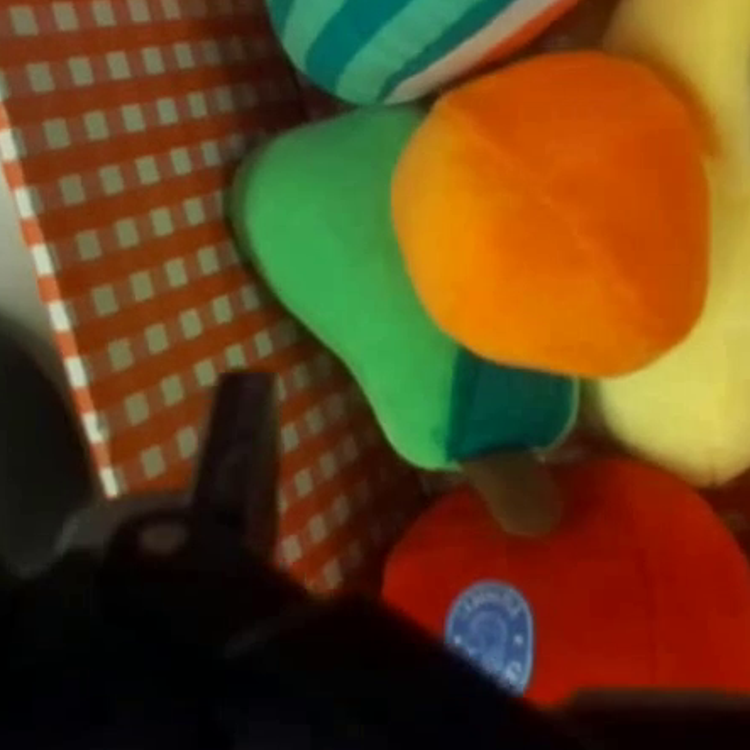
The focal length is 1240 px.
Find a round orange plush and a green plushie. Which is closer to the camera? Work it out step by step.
Round orange plush: pixel (552, 176), depth ~ 19.5 cm
Green plushie: pixel (469, 408), depth ~ 23.2 cm
Comparison: 19.5 < 23.2
Answer: round orange plush
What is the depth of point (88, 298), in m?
0.227
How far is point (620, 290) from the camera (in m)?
0.192
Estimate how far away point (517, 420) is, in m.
0.235
